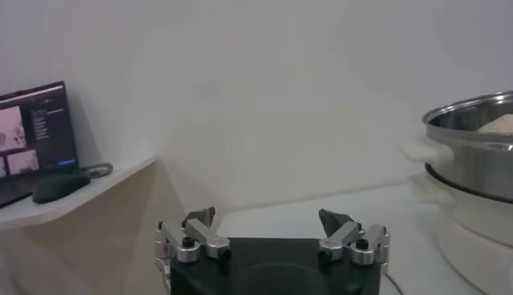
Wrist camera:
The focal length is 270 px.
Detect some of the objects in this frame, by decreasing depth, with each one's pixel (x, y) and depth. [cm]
black laptop: [37, 139]; 75.1 cm
black computer mouse: [52, 187]; 49.9 cm
white electric steamer pot: [468, 174]; 29.9 cm

